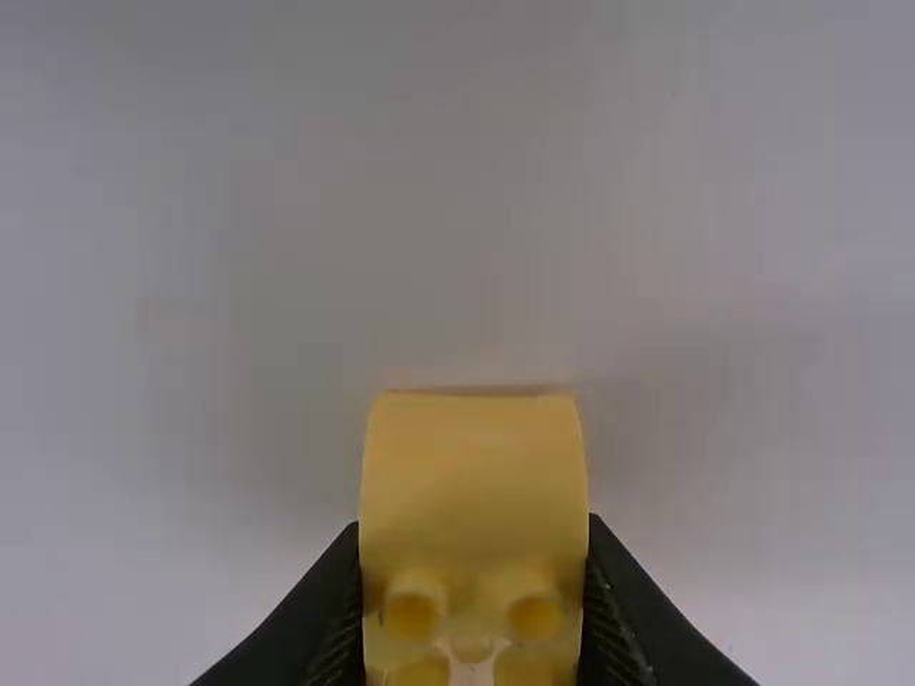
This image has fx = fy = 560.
The horizontal and vertical correction to target the yellow block at pixel column 473, row 486 is 0.0 cm right and 2.3 cm up.
